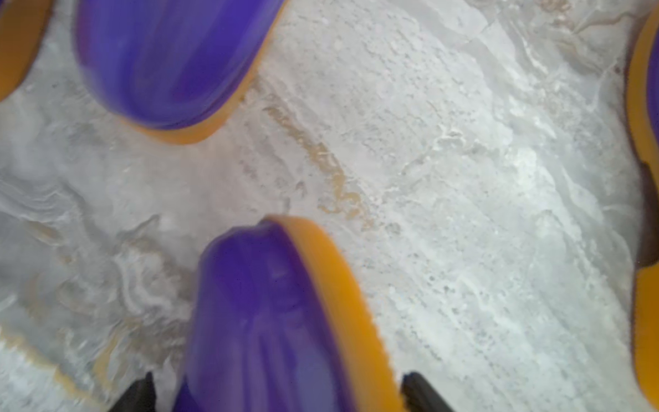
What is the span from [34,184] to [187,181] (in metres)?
0.058

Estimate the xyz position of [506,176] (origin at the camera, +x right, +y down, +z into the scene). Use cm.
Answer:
(8.8, -1.5, 20.4)

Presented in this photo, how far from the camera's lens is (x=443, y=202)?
0.624 ft

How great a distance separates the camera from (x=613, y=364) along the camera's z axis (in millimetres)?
210

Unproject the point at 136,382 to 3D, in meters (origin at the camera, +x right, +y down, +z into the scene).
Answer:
(-0.046, 0.039, 0.085)

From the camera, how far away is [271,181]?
0.532ft

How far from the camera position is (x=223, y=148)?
0.157 m

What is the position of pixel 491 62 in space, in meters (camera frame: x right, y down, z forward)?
(0.086, -0.074, 0.212)

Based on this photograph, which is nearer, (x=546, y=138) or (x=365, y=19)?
(x=365, y=19)

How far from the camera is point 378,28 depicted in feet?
0.629

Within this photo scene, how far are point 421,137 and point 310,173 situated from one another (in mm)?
61

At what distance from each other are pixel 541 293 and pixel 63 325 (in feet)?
0.698

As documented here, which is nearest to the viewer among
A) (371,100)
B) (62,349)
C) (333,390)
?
(333,390)

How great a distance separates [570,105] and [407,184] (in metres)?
0.113

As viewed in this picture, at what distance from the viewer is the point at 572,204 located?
215 mm

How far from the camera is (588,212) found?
219 mm

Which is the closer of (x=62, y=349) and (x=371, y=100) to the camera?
(x=62, y=349)

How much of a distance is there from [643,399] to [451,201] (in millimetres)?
132

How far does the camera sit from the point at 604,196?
0.224 metres

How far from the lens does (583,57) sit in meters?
0.234

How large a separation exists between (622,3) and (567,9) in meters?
0.044

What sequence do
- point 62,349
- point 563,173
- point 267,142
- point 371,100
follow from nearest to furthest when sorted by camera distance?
1. point 62,349
2. point 267,142
3. point 371,100
4. point 563,173

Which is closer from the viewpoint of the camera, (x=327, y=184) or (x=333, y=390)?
(x=333, y=390)
